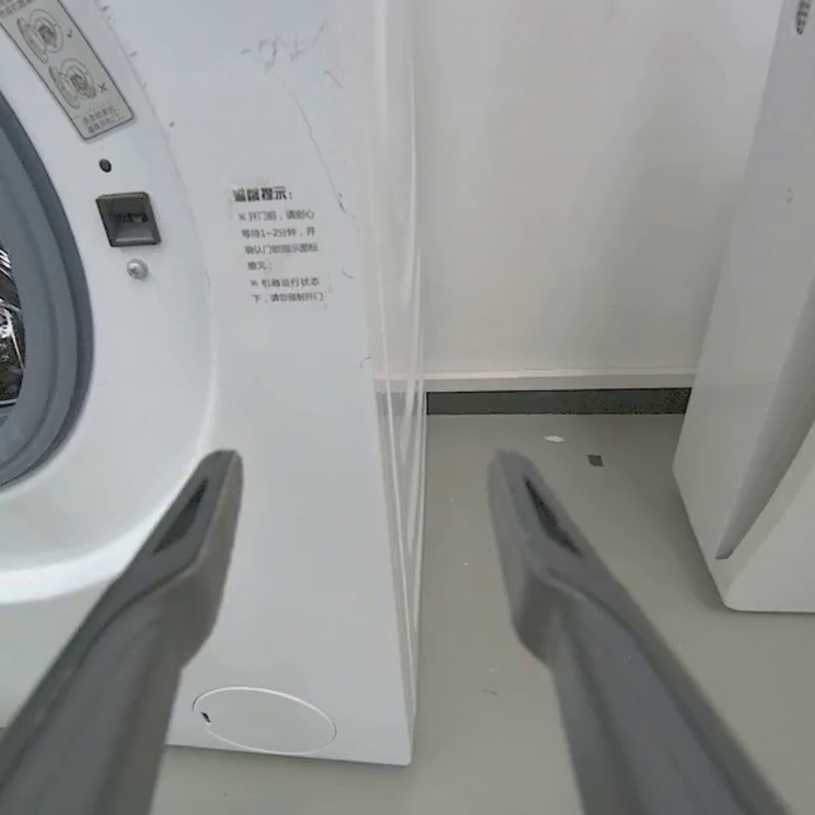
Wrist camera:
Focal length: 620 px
The physical width of the white label seen at x=274, y=222 comes out to 3.2 centimetres.
The distance between the camera and the white label seen at x=274, y=222 comes out to 23.3 centimetres.
